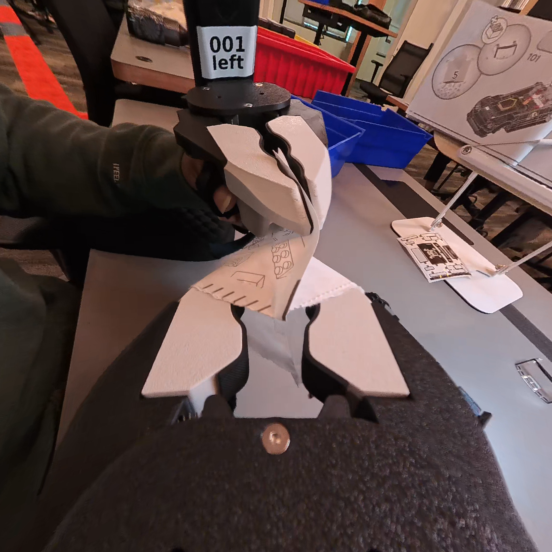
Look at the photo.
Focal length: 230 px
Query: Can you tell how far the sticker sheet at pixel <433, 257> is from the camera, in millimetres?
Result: approx. 404mm
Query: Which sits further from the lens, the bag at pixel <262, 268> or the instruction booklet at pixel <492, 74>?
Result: the instruction booklet
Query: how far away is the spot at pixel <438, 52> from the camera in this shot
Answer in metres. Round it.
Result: approx. 3.96m
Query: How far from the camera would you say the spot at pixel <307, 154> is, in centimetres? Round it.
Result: approx. 12cm
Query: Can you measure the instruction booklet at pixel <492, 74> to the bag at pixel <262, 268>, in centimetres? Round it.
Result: approx. 44cm
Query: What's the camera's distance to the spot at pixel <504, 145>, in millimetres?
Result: approx. 308mm
